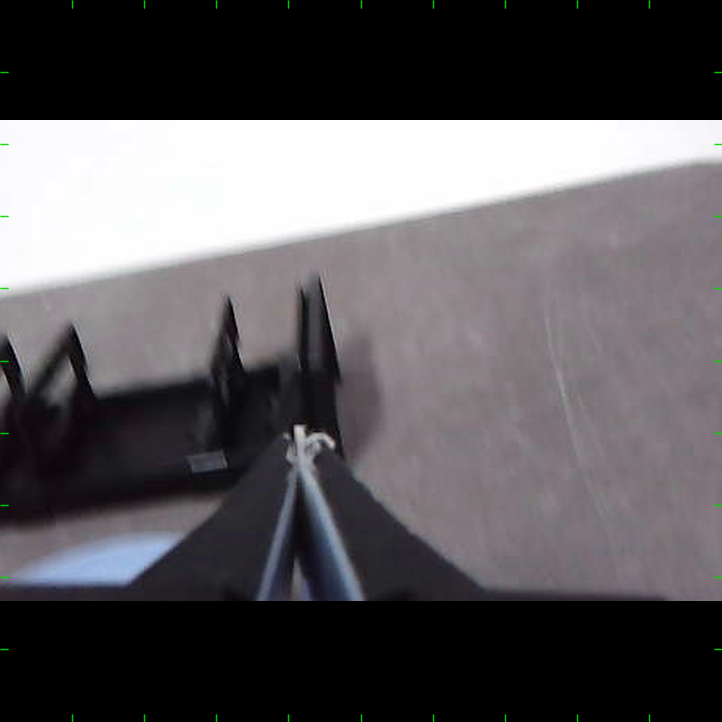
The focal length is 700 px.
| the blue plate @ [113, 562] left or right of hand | left |
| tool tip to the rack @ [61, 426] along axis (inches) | 11.8 |
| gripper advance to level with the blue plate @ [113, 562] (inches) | 7.2 |
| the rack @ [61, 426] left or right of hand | left |
